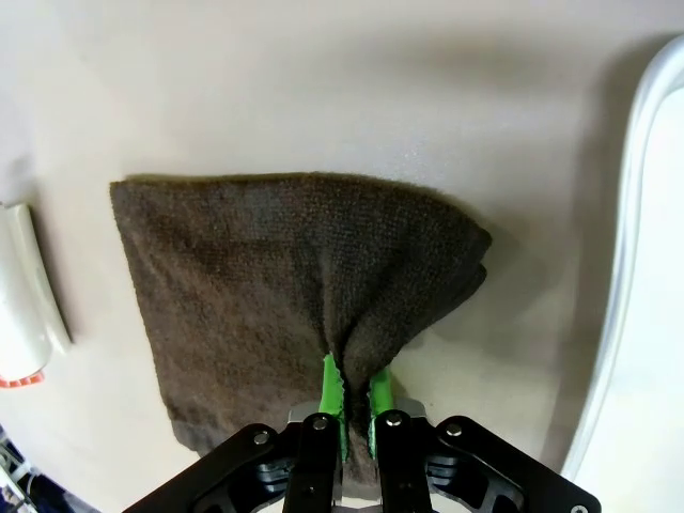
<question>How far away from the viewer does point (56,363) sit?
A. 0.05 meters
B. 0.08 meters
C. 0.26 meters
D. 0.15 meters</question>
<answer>C</answer>
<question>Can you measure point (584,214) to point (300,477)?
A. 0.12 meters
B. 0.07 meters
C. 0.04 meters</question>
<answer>A</answer>
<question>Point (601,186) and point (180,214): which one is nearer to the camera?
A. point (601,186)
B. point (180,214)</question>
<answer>A</answer>
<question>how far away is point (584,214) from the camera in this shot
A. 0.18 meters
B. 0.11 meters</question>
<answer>B</answer>
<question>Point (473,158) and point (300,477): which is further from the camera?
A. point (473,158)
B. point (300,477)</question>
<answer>A</answer>
